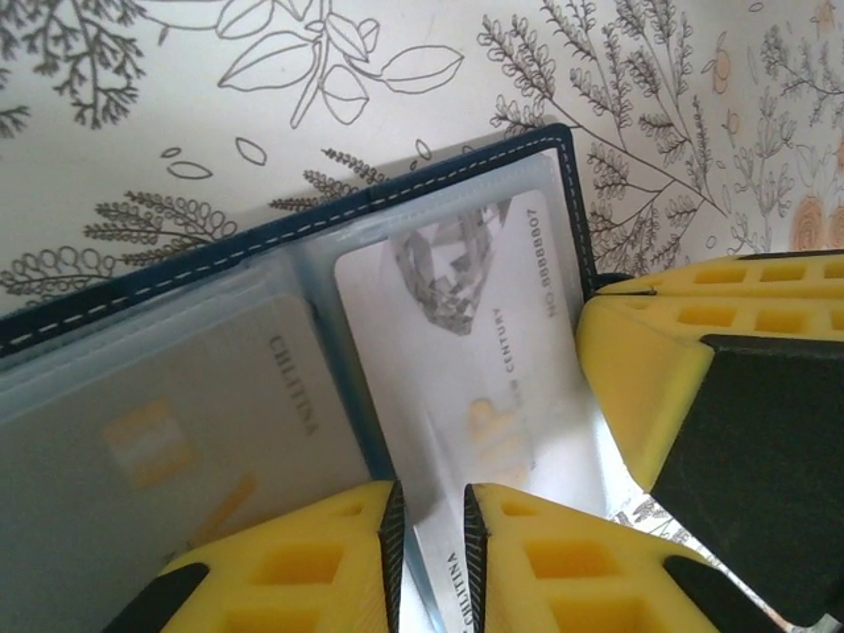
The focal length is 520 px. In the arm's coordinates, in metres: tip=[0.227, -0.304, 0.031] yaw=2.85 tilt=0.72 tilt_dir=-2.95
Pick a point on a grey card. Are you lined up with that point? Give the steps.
Grey card: at (172, 422)
Spot straight below the gripper: (418, 494)
Gap right in the picture ≈ -0.040 m
Gap up in the picture ≈ 0.023 m
Picture right, in the arm's axes = (cos(yaw), sin(yaw)) = (cos(2.85), sin(2.85)) = (-0.958, 0.287)
Picture up, in the arm's axes = (-sin(yaw), cos(yaw)) = (-0.287, -0.958)
Move = gap right · picture right + gap up · picture up = -0.040 · (-0.958, 0.287) + 0.023 · (-0.287, -0.958) = (0.032, -0.034) m
Goal = tip + move = (0.227, -0.304) + (0.032, -0.034) = (0.259, -0.338) m
Distance to move = √(0.032² + (-0.034)²) = 0.047 m
Lined up (within 0.02 m)? 0.047 ≥ 0.02, so no
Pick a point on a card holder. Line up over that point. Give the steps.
Card holder: at (396, 185)
Spot straight below the gripper: (418, 494)
Gap right in the picture ≈ 0.003 m
Gap up in the picture ≈ 0.059 m
Picture right, in the arm's axes = (cos(yaw), sin(yaw)) = (cos(2.85), sin(2.85)) = (-0.958, 0.287)
Picture up, in the arm's axes = (-sin(yaw), cos(yaw)) = (-0.287, -0.958)
Move = gap right · picture right + gap up · picture up = 0.003 · (-0.958, 0.287) + 0.059 · (-0.287, -0.958) = (-0.020, -0.056) m
Goal = tip + move = (0.227, -0.304) + (-0.020, -0.056) = (0.207, -0.360) m
Distance to move = √((-0.020)² + (-0.056)²) = 0.059 m
Already lined up (within 0.02 m)? 0.059 ≥ 0.02, so no
